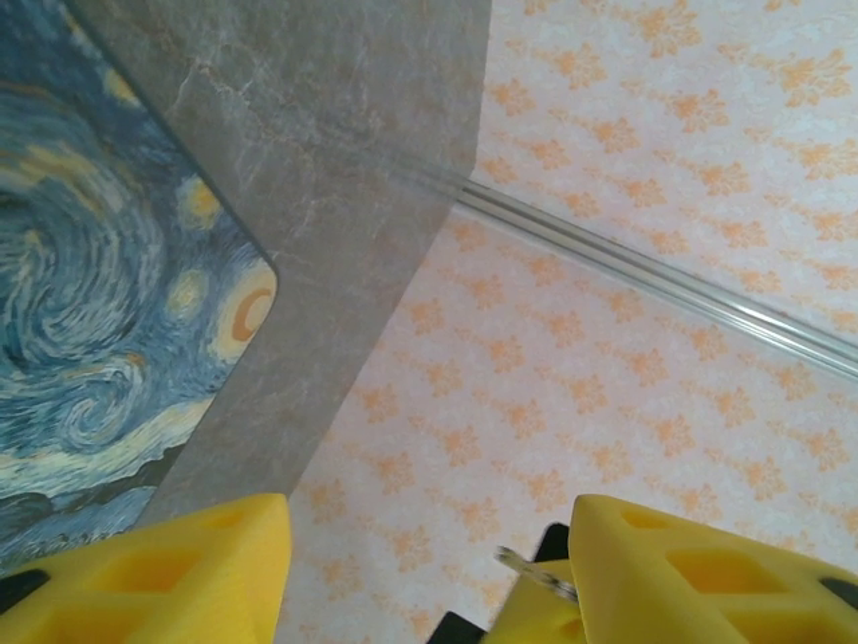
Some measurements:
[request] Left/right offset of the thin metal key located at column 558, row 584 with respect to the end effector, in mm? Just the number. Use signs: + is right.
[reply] +33
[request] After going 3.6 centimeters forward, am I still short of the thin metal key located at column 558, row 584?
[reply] No
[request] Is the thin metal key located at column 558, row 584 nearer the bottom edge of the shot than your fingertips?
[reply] Yes
